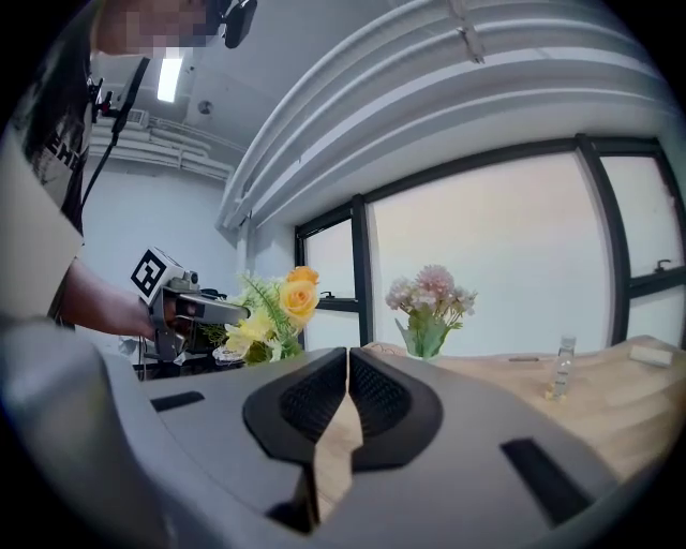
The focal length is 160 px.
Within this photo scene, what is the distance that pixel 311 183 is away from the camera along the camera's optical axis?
1.32 m

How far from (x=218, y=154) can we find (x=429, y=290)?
117.73 inches

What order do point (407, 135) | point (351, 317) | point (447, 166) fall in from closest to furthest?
point (407, 135), point (447, 166), point (351, 317)

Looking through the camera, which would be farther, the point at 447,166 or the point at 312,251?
the point at 312,251

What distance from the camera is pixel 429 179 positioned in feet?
3.10

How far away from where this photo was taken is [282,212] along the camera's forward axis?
1.64m

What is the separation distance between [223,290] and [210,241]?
76.1 cm

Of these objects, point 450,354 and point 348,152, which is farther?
point 348,152

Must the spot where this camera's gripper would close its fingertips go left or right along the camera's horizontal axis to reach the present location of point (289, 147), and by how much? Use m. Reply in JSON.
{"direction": "left", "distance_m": 0.376}

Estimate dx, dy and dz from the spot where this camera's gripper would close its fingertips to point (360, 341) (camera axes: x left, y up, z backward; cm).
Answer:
(-13.1, -49.4, -110.7)

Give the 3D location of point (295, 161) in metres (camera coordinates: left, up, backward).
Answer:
(0.373, 0.833, -1.052)

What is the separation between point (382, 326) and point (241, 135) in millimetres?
2886

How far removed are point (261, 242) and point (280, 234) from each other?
48.6 cm

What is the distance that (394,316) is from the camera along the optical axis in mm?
1147

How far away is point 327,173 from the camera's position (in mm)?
1171

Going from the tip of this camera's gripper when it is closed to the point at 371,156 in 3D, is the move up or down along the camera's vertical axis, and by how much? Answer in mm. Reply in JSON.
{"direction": "up", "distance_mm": 782}

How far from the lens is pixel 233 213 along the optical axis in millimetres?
1878

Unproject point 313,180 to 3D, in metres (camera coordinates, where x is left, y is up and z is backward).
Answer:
(0.275, 0.801, -1.295)

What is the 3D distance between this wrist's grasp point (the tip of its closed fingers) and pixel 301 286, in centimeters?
7.5

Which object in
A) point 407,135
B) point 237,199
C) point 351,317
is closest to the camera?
point 407,135

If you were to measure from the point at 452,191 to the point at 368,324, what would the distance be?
3.613 ft

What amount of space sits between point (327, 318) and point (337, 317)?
143mm

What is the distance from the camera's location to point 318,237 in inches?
67.37

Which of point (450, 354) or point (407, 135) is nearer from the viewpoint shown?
point (407, 135)

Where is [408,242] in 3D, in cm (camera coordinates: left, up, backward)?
(-45.2, 20.7, -109.0)

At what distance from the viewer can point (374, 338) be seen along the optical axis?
1225 millimetres

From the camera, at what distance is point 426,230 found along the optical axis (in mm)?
1006
